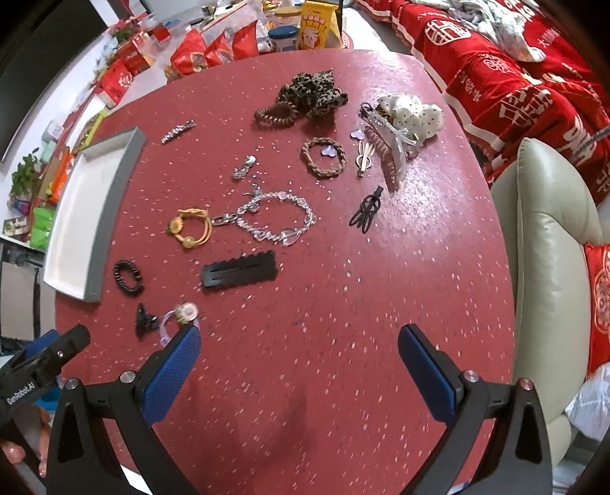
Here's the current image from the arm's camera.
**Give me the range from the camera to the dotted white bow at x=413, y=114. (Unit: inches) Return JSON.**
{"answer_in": 9.1}

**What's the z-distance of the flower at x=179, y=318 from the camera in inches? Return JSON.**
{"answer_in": 8.8}

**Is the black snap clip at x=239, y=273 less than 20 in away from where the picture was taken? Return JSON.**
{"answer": true}

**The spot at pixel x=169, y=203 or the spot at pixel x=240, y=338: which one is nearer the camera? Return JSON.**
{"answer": "spot at pixel x=240, y=338"}

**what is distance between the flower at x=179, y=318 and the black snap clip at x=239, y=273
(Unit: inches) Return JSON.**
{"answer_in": 3.3}

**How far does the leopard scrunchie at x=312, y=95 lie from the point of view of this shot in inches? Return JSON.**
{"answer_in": 9.9}

